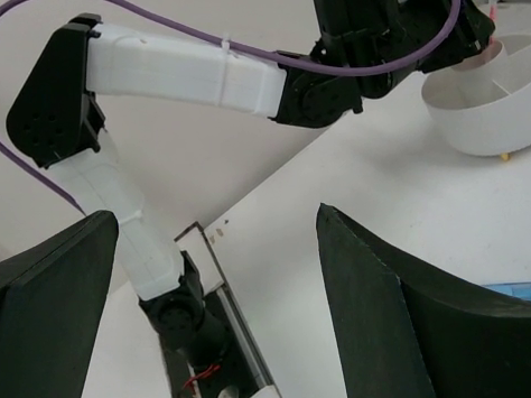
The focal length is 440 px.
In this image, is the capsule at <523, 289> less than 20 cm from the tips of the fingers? No
